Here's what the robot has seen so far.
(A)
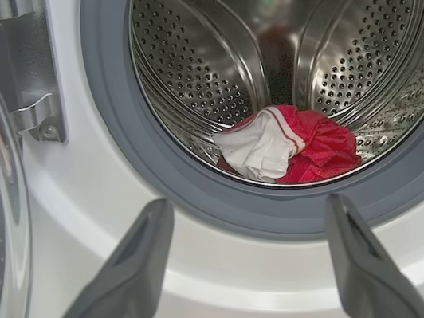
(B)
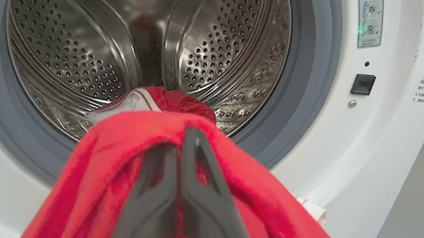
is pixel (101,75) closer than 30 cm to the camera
Nope.
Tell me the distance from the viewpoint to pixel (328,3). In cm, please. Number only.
30.1
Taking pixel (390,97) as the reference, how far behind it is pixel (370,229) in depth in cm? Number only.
8.7
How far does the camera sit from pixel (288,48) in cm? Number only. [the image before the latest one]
57.9
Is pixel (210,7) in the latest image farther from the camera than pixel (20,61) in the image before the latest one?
Yep.
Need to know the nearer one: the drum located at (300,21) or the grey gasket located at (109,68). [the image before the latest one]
grey gasket
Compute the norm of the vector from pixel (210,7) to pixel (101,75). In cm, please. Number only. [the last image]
22.7
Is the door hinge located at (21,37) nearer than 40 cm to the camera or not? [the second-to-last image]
Yep.
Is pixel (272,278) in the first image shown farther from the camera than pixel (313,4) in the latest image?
Yep.
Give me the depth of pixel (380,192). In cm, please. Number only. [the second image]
41.7
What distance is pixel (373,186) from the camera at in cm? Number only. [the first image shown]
34.0
